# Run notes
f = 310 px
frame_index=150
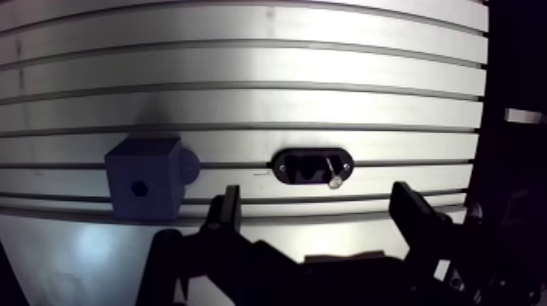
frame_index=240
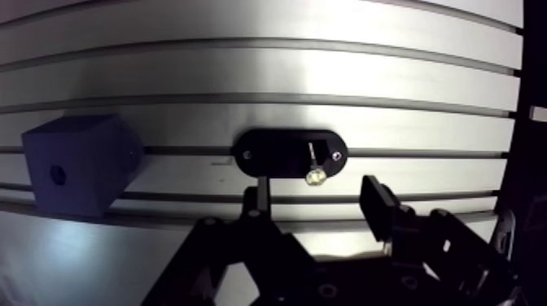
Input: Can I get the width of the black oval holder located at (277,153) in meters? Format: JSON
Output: {"estimate_m": 0.043}
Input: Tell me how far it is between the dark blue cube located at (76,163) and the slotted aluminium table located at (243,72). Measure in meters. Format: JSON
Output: {"estimate_m": 0.162}
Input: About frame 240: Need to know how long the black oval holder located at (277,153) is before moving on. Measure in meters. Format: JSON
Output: {"estimate_m": 0.105}
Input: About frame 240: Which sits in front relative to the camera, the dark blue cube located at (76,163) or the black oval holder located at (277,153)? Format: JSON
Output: {"estimate": "dark blue cube"}
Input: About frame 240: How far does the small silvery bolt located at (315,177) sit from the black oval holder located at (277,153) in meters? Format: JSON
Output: {"estimate_m": 0.046}
